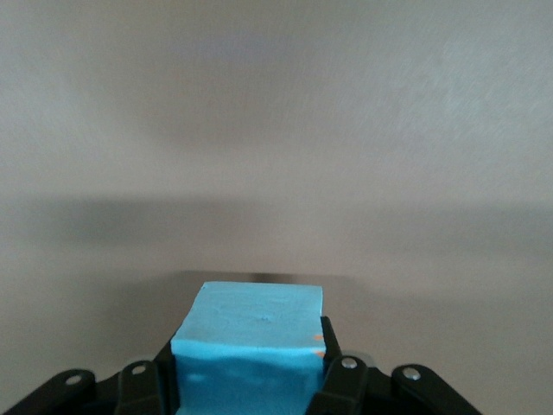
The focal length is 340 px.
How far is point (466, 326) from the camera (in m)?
0.214
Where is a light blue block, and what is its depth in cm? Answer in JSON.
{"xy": [248, 343], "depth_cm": 12.4}
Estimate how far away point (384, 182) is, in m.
0.202
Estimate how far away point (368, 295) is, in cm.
21.4
